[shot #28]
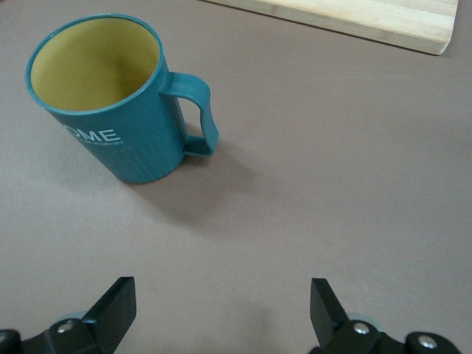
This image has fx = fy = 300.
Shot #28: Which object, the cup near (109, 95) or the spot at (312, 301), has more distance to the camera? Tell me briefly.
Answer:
The cup near (109, 95).
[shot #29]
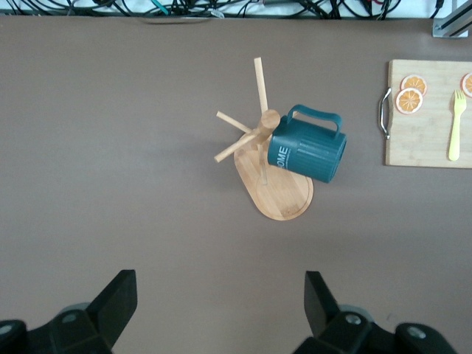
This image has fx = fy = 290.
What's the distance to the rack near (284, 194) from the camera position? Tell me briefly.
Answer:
Depth: 64.3 cm.
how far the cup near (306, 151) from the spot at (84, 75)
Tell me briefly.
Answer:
Estimated: 54.6 cm.
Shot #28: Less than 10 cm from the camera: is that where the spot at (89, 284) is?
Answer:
no
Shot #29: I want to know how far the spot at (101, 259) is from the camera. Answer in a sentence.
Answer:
Its depth is about 64.7 cm.
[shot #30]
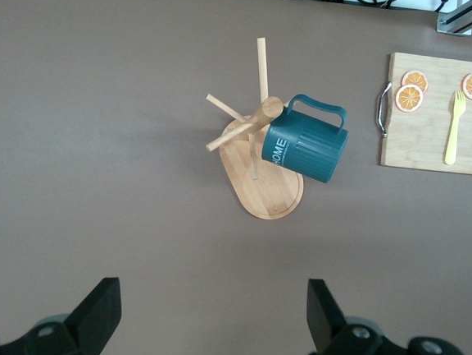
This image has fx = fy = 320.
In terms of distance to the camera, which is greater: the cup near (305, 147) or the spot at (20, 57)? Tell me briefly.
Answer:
Farther: the spot at (20, 57)
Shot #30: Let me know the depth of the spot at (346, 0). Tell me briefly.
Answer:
Maybe 67.3 cm.
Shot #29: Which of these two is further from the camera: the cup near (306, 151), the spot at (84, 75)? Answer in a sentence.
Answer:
The spot at (84, 75) is further away.
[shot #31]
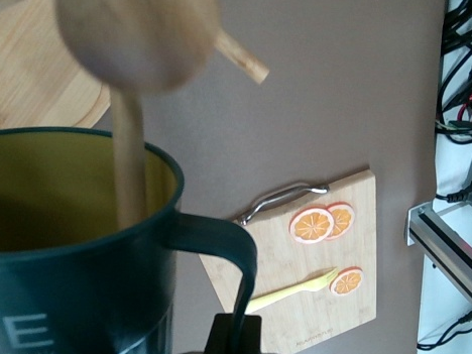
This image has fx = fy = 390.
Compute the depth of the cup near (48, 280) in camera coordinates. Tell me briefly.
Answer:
Roughly 9.0 cm from the viewpoint.
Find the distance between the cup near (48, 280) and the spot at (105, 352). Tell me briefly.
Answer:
Best guess: 3.2 cm.
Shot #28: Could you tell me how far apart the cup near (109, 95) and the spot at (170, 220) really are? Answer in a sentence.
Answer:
The distance is about 11.2 cm.
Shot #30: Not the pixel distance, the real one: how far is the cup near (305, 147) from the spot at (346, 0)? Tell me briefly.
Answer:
About 45.4 cm apart.
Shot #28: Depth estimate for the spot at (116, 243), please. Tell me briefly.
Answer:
Approximately 22.9 cm.
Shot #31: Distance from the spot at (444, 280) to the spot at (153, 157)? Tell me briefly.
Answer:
approx 73.7 cm
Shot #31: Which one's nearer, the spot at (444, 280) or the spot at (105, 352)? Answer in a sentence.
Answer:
That would be the spot at (105, 352).
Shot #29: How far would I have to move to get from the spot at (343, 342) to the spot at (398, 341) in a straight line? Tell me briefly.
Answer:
approx 2.0 cm
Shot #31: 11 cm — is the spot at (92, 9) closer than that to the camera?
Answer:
yes
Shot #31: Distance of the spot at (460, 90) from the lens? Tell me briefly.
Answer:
Close to 47.8 cm.
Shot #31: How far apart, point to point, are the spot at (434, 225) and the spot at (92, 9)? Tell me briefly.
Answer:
57.1 cm or so.
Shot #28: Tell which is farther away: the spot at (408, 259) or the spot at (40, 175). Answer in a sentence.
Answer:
The spot at (40, 175) is further away.
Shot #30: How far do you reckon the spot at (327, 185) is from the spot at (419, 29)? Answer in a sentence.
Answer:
My estimate is 39.3 cm.
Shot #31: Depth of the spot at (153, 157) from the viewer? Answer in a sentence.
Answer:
The depth is 14.0 cm.
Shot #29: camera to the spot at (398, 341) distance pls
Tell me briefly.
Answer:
About 9.6 cm from the camera.
